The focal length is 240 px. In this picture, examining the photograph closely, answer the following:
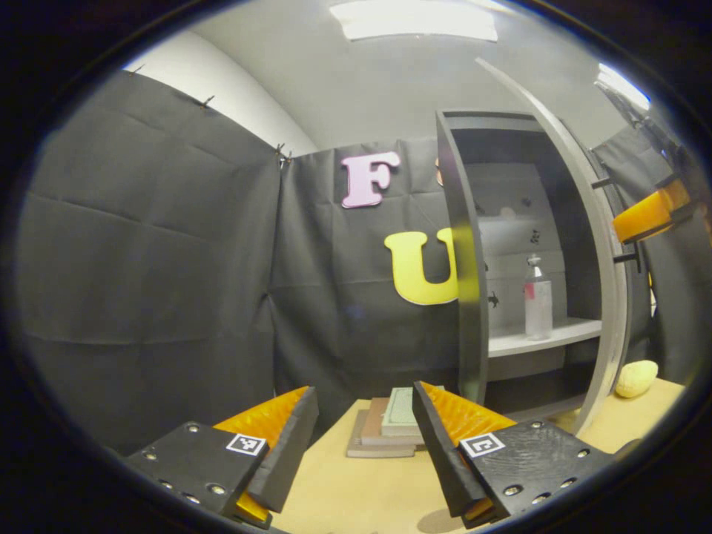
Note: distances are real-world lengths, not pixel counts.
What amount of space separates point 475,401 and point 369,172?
112.1 cm

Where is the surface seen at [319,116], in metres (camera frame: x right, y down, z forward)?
(-0.442, -1.959, 2.178)

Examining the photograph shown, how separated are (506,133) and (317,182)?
0.925 m

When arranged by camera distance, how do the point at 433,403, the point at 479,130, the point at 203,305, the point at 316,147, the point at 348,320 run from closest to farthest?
the point at 433,403 < the point at 479,130 < the point at 203,305 < the point at 348,320 < the point at 316,147

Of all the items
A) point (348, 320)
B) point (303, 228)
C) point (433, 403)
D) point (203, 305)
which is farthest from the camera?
point (303, 228)

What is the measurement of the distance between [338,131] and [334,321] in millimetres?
2660

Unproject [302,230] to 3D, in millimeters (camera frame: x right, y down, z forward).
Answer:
(-255, -197, 1087)

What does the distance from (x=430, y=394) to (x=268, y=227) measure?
3.734 ft

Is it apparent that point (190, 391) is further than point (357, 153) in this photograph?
No

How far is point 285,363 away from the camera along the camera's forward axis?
0.966 meters

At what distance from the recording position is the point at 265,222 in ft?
3.579

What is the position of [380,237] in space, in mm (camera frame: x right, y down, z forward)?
(101, -140, 984)

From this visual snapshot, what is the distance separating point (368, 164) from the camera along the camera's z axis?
1096 millimetres

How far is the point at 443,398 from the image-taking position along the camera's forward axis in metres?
0.115

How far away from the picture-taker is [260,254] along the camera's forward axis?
1.027 meters

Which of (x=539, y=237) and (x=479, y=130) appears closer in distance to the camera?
(x=479, y=130)

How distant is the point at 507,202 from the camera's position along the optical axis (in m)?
0.672

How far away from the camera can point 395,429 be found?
44.5 centimetres

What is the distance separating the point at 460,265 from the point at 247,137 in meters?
1.206

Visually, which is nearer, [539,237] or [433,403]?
[433,403]

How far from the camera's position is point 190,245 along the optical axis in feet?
2.215

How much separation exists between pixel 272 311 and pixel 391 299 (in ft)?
1.784

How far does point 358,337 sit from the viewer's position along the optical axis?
0.917 m
